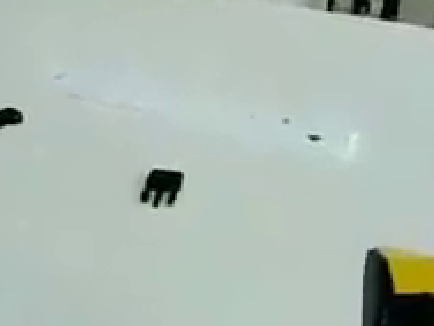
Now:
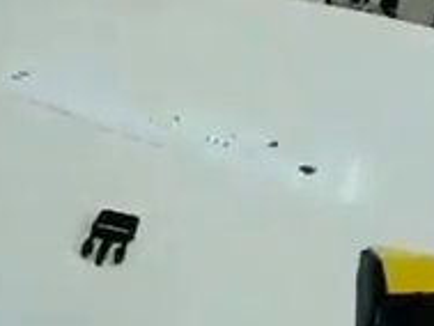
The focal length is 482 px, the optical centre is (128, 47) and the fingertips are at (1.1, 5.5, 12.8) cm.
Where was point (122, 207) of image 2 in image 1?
[169, 166]
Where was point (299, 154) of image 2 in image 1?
[308, 127]
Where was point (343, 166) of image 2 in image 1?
[346, 134]
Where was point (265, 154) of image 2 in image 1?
[279, 129]
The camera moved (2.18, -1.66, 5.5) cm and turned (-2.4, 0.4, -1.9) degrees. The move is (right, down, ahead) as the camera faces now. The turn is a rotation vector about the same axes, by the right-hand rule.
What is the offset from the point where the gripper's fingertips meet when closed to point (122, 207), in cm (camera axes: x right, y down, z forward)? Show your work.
In image 1: (169, 166)
Lens distortion: small
Corrected for the turn = (169, 166) rotated by (2.4, -0.4, 1.9) degrees = (162, 146)
Shift in y = 146 − 207 = -61 px
Pixels from centre = 146 − 47 = 99 px
Depth = (focal length × move down − pixels from centre × move ahead) / shift = (482 × (-1.66) − 99 × 5.5) / (-61) = (-800.12 − 544.5) / (-61) = -1344.62 / (-61) = 22.0 cm
Right of the camera ≈ -0.3 cm
Down from the camera ≈ 7.6 cm
From the fingertips = (right, down, depth) − fingertips = (-0.3, 7.6, 22.0) − (1.1, 5.5, 12.8) = (-1.4, 2.1, 9.2) cm
If I closed now, would that point be between the fingertips? no
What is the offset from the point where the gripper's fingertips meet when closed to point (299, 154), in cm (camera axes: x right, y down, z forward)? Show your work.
In image 1: (308, 127)
Lens distortion: noticeable, but triangulation still works here
Corrected for the turn = (308, 127) rotated by (2.4, -0.4, 1.9) degrees = (301, 112)
Shift in y = 112 − 154 = -42 px
Pixels from centre = 112 − 47 = 65 px
Depth = (focal length × move down − pixels from centre × move ahead) / shift = (482 × (-1.66) − 65 × 5.5) / (-42) = (-800.12 − 357.5) / (-42) = -1157.62 / (-42) = 27.6 cm
Right of the camera ≈ 10.5 cm
Down from the camera ≈ 6.6 cm
From the fingertips = (right, down, depth) − fingertips = (10.5, 6.6, 27.6) − (1.1, 5.5, 12.8) = (9.4, 1.1, 14.8) cm
If I closed now, would that point be between the fingertips? no
